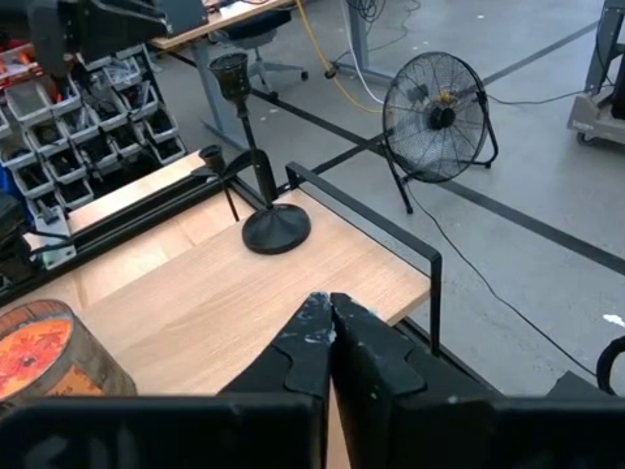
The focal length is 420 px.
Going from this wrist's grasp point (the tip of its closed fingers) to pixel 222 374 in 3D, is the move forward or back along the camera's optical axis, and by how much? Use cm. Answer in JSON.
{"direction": "forward", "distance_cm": 19.5}

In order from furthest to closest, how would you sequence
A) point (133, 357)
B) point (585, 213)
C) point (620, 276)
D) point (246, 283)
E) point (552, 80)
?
point (552, 80) → point (585, 213) → point (620, 276) → point (246, 283) → point (133, 357)

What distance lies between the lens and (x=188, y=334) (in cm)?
33.8

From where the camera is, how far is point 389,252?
37.2 centimetres

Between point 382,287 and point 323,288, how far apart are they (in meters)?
0.05

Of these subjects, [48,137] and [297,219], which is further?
[48,137]

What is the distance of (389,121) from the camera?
1.88 m

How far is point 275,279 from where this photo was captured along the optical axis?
0.37m

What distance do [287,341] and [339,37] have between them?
4102 mm

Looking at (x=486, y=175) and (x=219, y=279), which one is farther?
(x=486, y=175)

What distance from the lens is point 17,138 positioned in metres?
1.89

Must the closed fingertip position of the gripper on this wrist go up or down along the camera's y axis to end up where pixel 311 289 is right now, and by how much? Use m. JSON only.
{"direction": "down", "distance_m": 0.027}

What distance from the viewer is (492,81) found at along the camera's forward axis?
110.33 inches

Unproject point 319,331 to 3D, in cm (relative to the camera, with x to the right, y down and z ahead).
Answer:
(0.1, 1.9, 8.1)

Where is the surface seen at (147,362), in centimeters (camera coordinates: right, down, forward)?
(-13.0, 10.1, 32.3)

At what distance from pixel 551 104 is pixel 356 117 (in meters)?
1.09

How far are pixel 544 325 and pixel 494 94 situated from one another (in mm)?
1731

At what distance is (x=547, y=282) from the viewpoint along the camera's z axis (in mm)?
1547

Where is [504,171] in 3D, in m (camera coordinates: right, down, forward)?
(0.910, -0.300, 2.071)

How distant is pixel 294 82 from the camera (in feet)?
10.79

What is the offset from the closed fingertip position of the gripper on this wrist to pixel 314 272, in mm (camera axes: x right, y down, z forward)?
(-2, 14, 258)

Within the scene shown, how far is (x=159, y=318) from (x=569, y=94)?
2.82 meters

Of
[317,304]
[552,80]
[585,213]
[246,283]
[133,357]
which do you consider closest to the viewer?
[317,304]

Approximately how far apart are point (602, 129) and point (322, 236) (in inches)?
83.90

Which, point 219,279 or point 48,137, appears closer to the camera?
point 219,279

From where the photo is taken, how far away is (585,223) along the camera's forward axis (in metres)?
1.73

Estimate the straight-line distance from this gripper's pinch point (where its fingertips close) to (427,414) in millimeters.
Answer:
61
